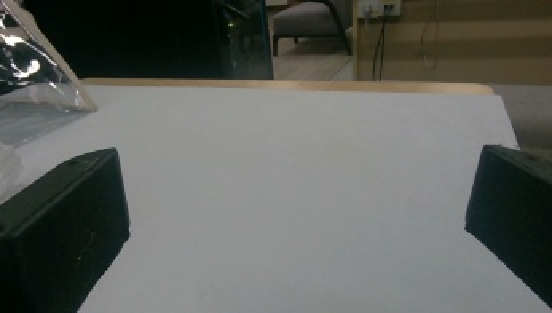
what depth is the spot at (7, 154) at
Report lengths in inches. 12.1 in.
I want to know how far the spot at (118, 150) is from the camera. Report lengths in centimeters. Around 37.3 cm.
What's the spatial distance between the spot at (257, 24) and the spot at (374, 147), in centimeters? Just about 189.0 cm.
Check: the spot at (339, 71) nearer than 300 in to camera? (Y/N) Y.
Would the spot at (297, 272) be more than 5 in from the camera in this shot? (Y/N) Y.
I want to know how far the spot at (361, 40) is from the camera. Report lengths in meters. It's roughly 1.509 m from the lens.
